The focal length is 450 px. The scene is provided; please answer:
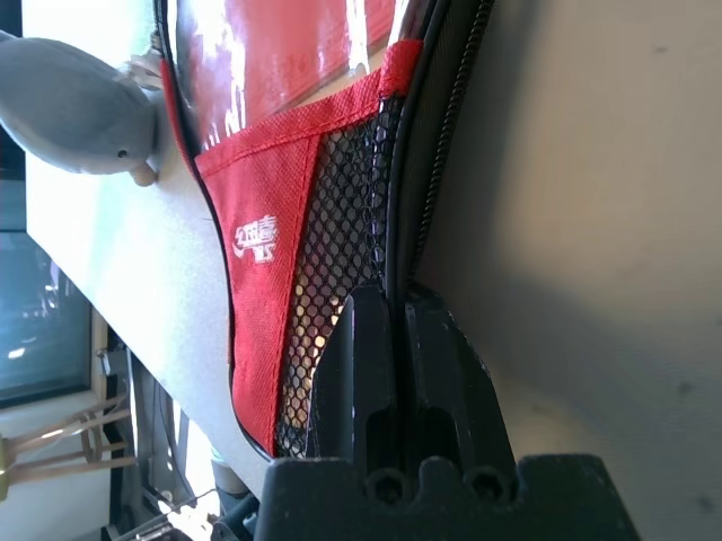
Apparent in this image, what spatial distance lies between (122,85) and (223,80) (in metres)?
0.09

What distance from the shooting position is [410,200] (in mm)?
110

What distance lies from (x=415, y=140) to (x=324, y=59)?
64 mm

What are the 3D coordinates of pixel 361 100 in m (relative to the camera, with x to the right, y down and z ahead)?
(0.002, -0.048, 0.124)

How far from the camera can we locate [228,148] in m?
0.18

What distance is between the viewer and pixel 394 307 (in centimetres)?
10.6

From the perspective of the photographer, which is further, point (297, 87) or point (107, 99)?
point (107, 99)

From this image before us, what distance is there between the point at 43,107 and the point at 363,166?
211mm

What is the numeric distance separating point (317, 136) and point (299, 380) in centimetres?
7.9

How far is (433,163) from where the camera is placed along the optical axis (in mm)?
111

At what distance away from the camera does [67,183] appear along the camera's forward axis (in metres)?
0.52

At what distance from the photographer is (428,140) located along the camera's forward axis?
0.354ft

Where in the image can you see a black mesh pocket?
(350, 283)

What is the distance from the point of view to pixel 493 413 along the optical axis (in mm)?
78

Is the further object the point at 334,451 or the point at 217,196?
the point at 217,196

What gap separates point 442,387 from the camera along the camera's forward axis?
3.25 inches

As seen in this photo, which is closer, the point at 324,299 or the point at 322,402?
the point at 322,402

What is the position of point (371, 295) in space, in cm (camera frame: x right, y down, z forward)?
(0.4, 0.6, 10.7)
